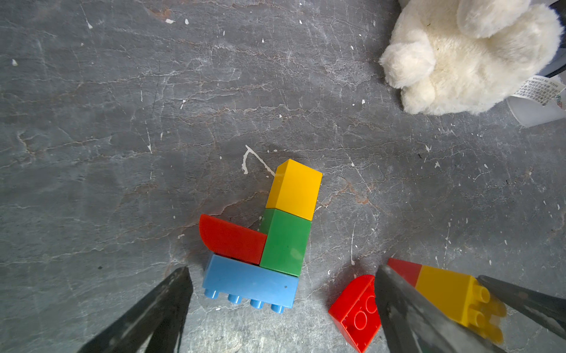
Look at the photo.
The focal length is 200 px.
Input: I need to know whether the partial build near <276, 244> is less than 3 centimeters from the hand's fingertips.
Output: No
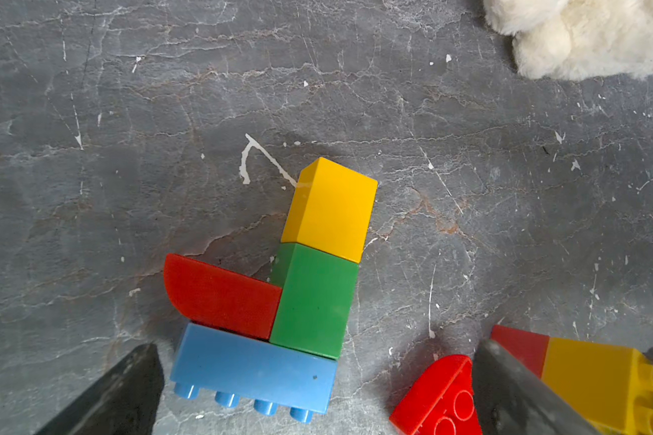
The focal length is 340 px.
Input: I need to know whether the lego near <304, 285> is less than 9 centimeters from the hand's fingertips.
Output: Yes
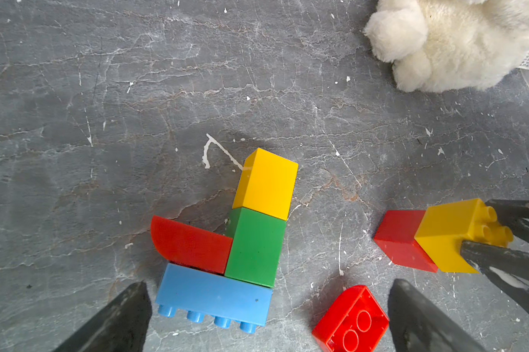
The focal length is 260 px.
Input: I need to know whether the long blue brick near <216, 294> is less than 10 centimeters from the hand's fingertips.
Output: Yes
